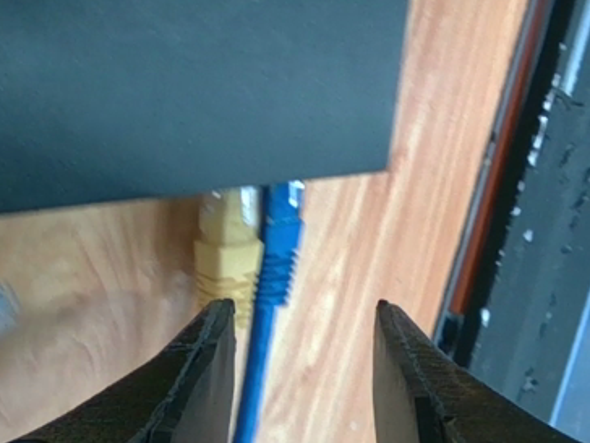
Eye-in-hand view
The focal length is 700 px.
### Tell me how far into the scene the spot at pixel (461, 106) sits, measured from the camera.
0.250 m

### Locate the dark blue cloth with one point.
no dark blue cloth visible

### At what distance from the camera does the spot at pixel (467, 232) appear?
0.279 m

